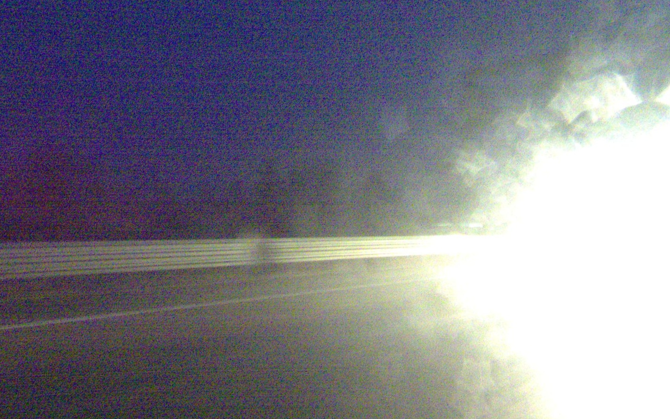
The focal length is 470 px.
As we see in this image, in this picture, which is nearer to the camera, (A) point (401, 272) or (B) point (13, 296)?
(B) point (13, 296)

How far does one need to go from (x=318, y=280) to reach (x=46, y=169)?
70.9 meters

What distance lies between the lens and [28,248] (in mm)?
9457

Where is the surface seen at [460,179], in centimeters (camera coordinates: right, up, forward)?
(659, 150, 2531)

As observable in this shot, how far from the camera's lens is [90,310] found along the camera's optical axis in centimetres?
1012

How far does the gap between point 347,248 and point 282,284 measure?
5.01 meters

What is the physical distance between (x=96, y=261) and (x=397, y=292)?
6882 mm

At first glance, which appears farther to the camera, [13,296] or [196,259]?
[196,259]

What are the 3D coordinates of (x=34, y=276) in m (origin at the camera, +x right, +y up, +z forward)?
(-6.44, -1.39, 9.60)

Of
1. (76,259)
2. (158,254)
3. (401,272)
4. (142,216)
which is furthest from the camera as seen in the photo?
(142,216)

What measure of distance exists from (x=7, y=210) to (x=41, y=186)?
6679 millimetres

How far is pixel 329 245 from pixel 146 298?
24.2 feet

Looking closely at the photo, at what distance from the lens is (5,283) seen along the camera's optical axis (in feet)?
30.2

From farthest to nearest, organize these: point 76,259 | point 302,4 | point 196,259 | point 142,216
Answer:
point 142,216 → point 196,259 → point 76,259 → point 302,4

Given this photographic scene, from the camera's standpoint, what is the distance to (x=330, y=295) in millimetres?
9802

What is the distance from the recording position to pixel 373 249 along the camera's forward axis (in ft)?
55.9

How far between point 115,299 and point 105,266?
76 cm

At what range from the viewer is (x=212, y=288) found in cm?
1184

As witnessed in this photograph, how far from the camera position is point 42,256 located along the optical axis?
31.6 feet

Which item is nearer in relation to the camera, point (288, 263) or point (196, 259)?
point (196, 259)

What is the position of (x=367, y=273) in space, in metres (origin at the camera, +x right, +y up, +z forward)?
(0.96, -1.88, 14.30)

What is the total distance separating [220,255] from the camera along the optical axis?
1268 cm

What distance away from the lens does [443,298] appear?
9.75 meters
